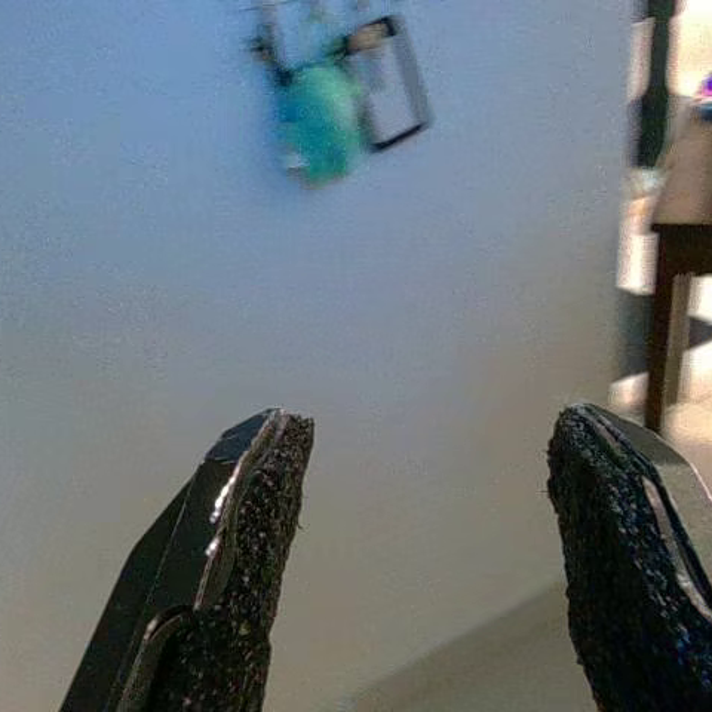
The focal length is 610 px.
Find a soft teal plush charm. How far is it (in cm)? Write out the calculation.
Location: (319, 104)
Opposite edges: (318, 65), (325, 182)
Apparent size = √((325 − 318)² + (182 − 65)²) = 117 px
Real size ≈ 8.7 cm
Distance = focal length × real size / apparent size = 610 × 8.7 / 117 = 45.4 cm
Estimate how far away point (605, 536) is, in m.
0.08
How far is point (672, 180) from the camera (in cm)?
79.1
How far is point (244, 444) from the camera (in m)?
0.10
